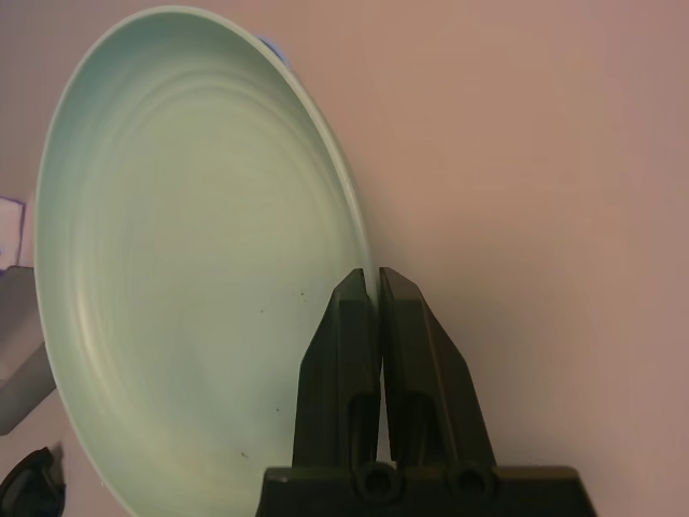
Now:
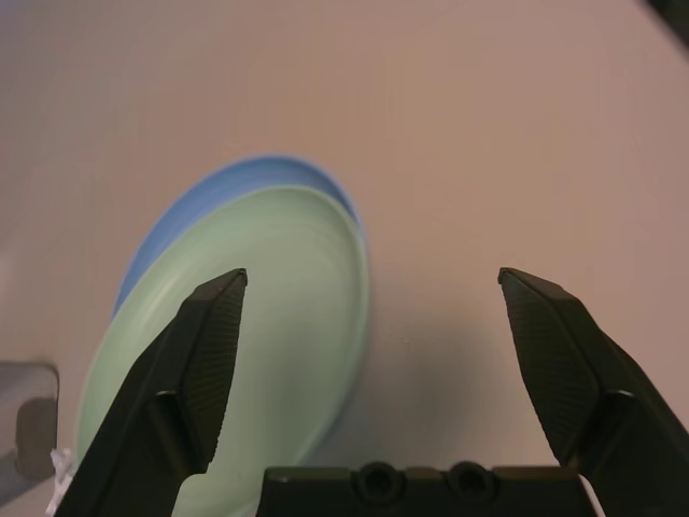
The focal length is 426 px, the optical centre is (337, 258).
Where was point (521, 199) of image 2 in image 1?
[449, 32]
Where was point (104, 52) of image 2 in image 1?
out of view
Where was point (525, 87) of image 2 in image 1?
out of view
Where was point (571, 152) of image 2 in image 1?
out of view
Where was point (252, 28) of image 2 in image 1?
out of view
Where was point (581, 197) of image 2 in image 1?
[504, 14]
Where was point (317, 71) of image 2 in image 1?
out of view
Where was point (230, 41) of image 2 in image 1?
out of view
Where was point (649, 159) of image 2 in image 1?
out of view
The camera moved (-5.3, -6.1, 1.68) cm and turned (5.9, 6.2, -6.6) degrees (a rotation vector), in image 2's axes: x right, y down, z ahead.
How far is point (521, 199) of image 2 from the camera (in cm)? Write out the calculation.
Same point in image 1: (449, 32)
Lens distortion: small
Without the rotation = (449, 32) rotated by (-5.9, -6.2, 6.6) degrees = (418, 101)
Parallax in x = 418 − 521 = -103 px
Pixels from centre = 418 − 337 = 81 px
Depth = (focal length × move right − pixels from centre × move ahead) / parallax = (426 × (-5.3) − 81 × 1.68) / (-103) = (-2257.8 − 136.08) / (-103) = -2393.88 / (-103) = 23.2 cm
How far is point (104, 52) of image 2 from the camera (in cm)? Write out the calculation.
Same point in image 1: out of view, so can't triangulate
Depth by eye ≈ 49.9 cm
